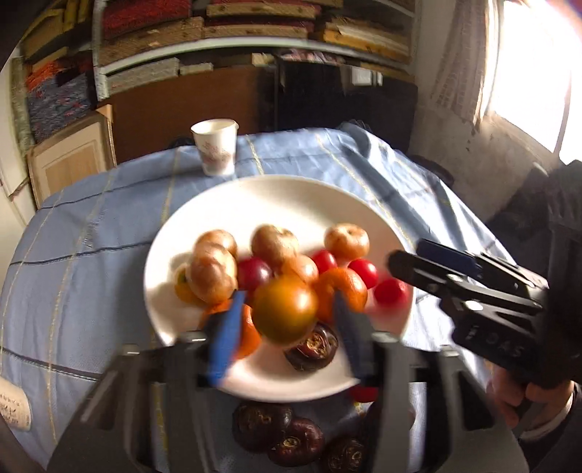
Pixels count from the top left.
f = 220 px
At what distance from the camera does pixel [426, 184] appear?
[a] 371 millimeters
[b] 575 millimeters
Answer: a
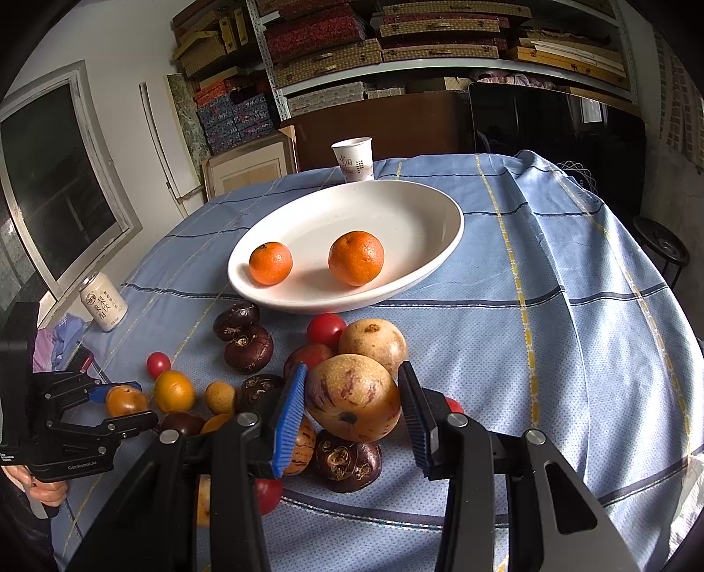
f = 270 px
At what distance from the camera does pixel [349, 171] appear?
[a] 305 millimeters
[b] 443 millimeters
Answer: b
